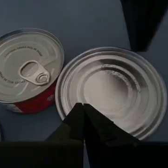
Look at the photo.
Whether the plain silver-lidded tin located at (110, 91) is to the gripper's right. yes
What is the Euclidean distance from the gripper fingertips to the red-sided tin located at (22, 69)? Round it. I estimate 7 cm.
